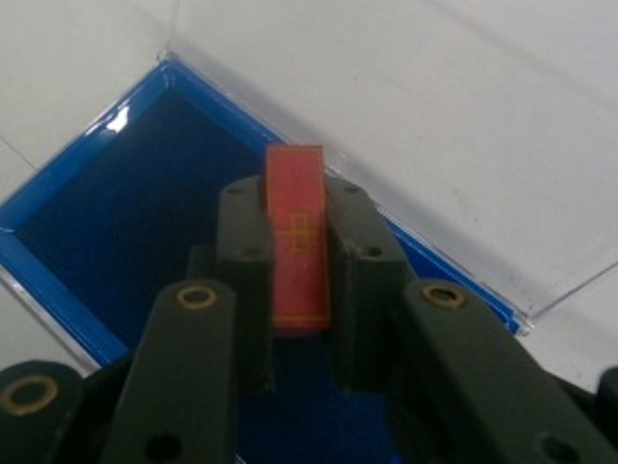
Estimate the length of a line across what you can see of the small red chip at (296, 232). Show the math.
True size ≈ 3.5 cm
Edges: (293, 145), (300, 332)
Apparent size = √((300 - 293)² + (332 - 145)²) = 187 px
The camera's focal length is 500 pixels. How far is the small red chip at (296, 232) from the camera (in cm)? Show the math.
Distance = focal length × true size / apparent size = 500 × 3.5 / 187 = 9.4 cm
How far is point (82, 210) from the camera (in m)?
0.145
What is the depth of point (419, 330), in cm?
6.4
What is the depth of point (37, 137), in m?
0.171
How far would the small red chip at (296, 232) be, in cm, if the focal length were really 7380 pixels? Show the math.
Distance = focal length × true size / apparent size = 7380 × 3.5 / 187 = 138.1 cm
